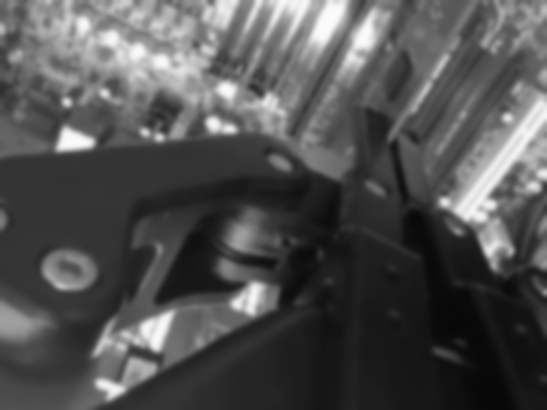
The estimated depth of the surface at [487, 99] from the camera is 30.7 cm.
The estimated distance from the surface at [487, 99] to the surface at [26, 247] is 27.4 cm.
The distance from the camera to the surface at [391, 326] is 8.4 cm.
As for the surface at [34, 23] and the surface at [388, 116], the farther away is the surface at [34, 23].
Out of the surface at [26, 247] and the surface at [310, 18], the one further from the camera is the surface at [310, 18].
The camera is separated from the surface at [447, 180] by 33.6 cm.
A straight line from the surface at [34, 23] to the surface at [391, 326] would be 29.4 cm long.
